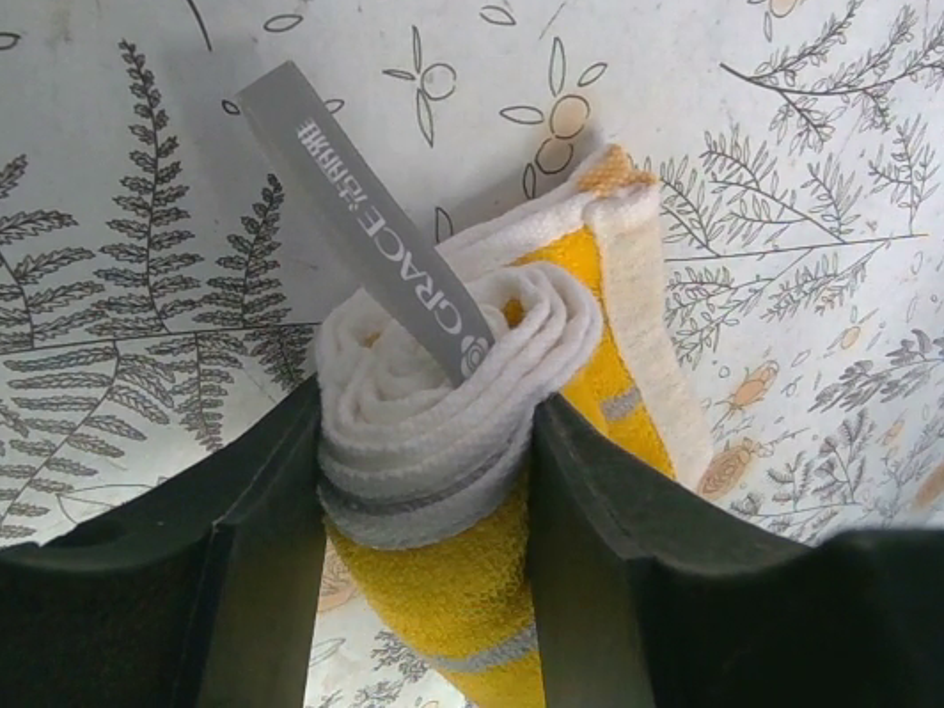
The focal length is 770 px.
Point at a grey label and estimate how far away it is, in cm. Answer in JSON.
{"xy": [407, 277], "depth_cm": 12.3}
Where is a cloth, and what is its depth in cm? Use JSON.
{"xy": [559, 265], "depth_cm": 14.9}
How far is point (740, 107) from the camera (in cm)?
17.4
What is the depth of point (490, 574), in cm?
12.5
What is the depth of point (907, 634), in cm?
3.2
